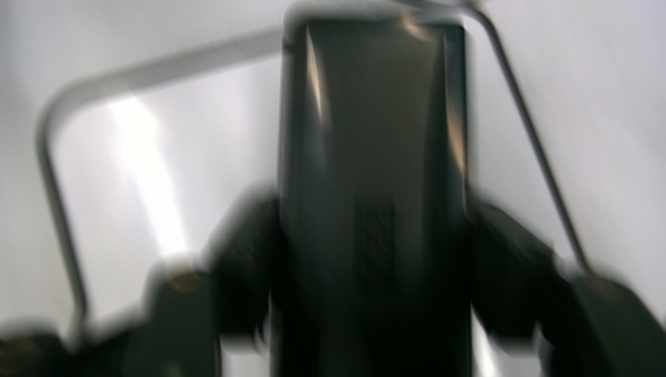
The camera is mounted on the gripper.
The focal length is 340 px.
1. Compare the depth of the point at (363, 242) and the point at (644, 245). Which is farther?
the point at (644, 245)
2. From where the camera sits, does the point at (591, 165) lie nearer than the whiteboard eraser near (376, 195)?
no
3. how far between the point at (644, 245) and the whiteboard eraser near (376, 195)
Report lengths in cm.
11.8 cm
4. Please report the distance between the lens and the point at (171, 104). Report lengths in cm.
11.4 cm
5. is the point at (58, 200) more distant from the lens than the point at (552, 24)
no
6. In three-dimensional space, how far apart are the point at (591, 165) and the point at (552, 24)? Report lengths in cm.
5.7 cm
